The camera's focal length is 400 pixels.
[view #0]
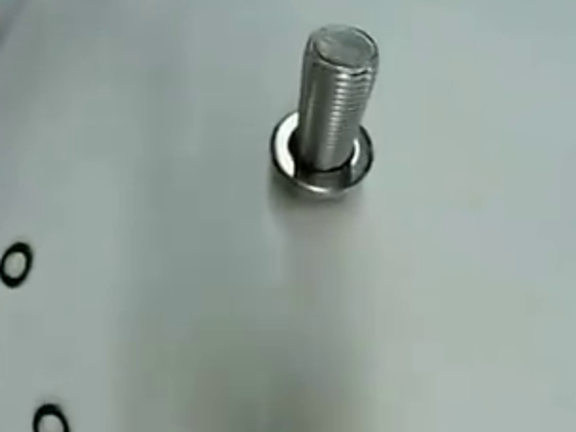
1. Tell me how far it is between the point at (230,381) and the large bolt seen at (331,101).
About 9.4 centimetres
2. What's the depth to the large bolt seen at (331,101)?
About 10.6 centimetres
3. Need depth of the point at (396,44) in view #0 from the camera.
About 18.7 centimetres
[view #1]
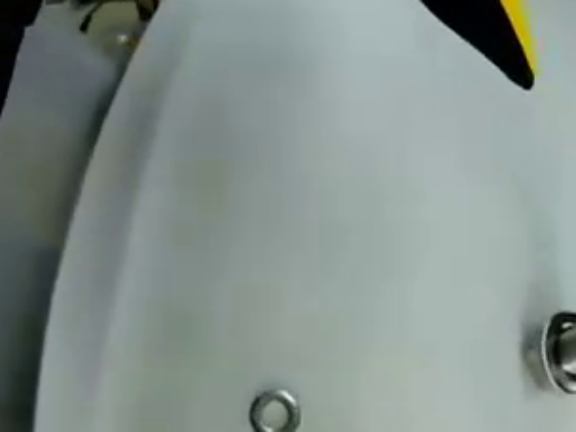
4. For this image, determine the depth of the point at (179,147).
About 19.8 centimetres
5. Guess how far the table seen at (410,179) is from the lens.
About 18.9 centimetres
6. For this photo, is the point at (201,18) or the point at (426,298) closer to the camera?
The point at (426,298)
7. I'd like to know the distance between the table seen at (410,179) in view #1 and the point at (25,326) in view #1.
About 20.2 centimetres
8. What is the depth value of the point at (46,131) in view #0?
About 16.4 centimetres
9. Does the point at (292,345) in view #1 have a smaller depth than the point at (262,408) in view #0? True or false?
False
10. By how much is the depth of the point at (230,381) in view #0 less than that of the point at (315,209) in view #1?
5.5 centimetres
